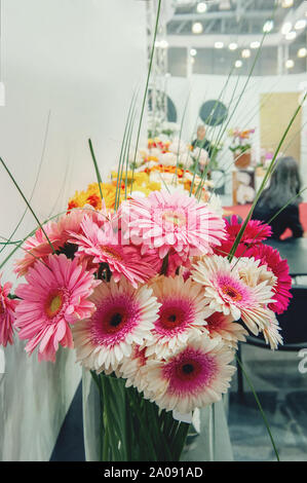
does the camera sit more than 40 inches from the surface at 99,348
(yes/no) No
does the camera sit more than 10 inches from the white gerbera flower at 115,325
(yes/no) Yes
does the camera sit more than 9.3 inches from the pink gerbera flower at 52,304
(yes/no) Yes
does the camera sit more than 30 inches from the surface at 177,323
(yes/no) No
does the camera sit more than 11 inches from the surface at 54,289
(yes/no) Yes
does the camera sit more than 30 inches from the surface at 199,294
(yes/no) No
